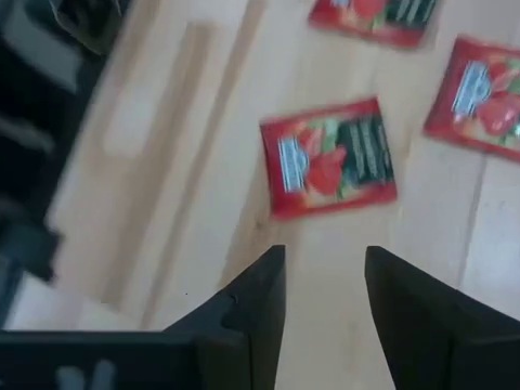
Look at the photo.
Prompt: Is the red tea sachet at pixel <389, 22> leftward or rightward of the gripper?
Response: right

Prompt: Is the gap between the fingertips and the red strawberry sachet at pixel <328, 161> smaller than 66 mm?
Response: no

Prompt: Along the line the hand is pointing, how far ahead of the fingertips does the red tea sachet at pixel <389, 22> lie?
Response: 154 mm

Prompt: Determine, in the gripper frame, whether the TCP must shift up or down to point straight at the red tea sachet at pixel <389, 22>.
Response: up

